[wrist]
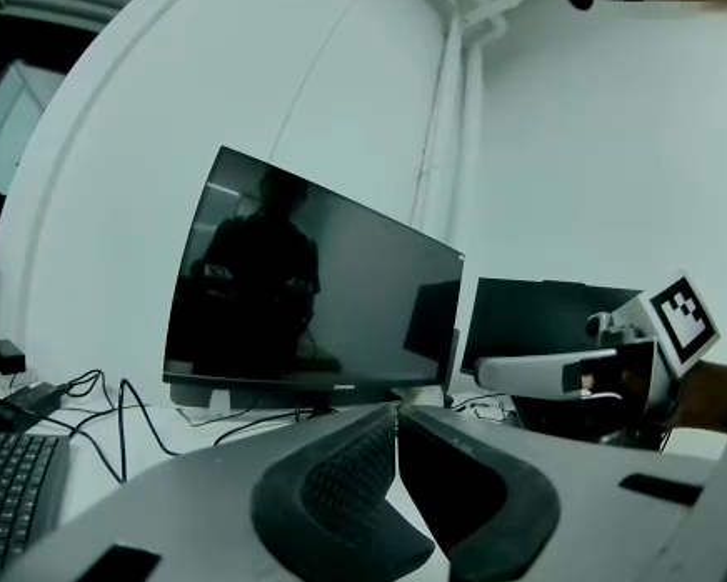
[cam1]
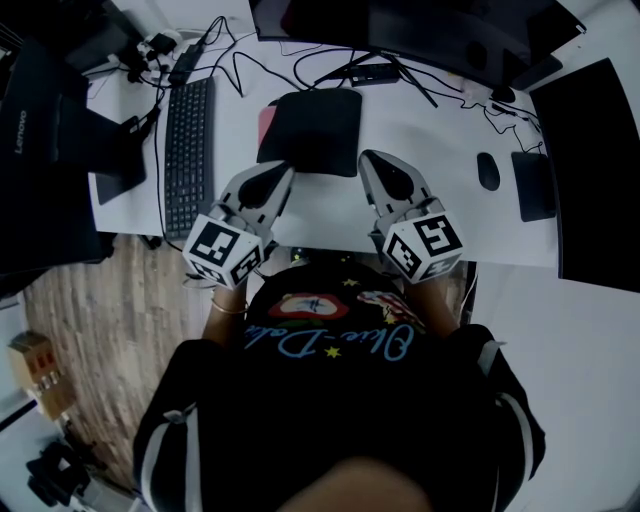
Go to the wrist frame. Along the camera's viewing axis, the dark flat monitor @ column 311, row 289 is 0.43 meters out.
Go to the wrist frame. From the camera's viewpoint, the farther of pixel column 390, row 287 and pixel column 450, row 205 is pixel column 450, row 205.
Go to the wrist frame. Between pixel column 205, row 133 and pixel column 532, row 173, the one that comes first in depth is pixel column 205, row 133.
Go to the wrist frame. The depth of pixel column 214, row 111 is 0.50 meters.
